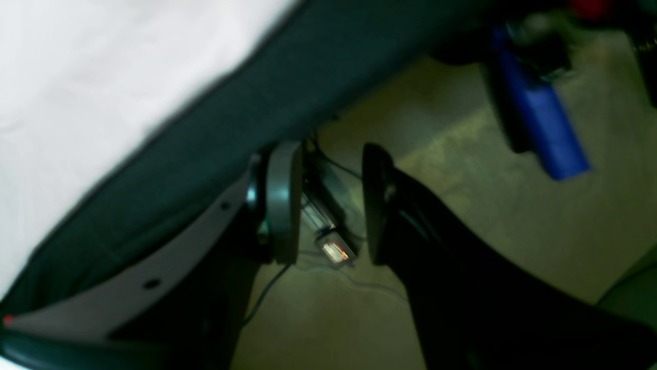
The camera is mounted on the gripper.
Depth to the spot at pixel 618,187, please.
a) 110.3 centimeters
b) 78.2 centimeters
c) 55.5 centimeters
b
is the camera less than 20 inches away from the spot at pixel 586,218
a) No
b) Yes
a
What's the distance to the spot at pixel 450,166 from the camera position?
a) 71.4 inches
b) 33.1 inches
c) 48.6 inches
b
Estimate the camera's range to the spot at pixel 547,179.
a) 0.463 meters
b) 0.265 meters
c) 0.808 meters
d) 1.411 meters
c
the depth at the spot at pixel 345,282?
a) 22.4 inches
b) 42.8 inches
b
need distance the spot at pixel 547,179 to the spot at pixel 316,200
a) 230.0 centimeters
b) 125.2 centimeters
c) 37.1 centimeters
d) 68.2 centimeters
d
